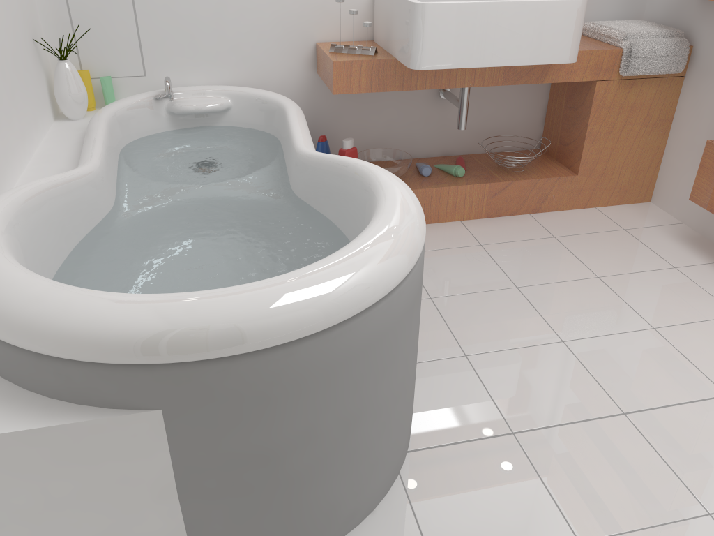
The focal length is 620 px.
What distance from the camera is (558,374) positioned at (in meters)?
1.85

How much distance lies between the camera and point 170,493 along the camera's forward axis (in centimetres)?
111

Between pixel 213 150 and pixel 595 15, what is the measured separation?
1.83 metres

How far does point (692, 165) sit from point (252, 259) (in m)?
2.07

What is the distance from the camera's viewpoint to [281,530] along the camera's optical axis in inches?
48.6

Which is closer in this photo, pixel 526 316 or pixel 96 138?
pixel 96 138

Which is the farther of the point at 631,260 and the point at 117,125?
the point at 631,260

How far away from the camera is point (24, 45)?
2.06m

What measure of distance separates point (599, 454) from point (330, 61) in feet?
5.27

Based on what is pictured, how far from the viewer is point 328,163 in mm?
1704

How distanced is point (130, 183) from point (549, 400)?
1.44m

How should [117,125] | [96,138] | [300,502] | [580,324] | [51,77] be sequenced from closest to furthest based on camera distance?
[300,502] < [96,138] < [580,324] < [117,125] < [51,77]

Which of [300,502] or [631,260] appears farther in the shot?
[631,260]

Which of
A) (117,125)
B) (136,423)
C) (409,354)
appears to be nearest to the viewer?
(136,423)

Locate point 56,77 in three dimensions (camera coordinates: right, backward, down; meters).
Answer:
(-1.09, -2.25, -0.69)

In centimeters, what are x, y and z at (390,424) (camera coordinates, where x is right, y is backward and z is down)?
(7, -135, 34)

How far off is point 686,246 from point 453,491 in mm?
1682

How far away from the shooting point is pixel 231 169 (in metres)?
2.08

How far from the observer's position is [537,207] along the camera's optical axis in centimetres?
280

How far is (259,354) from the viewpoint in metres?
1.01

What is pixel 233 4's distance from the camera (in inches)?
95.4

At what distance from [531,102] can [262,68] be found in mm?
1272

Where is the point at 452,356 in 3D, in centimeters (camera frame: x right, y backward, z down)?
(30, -192, 27)
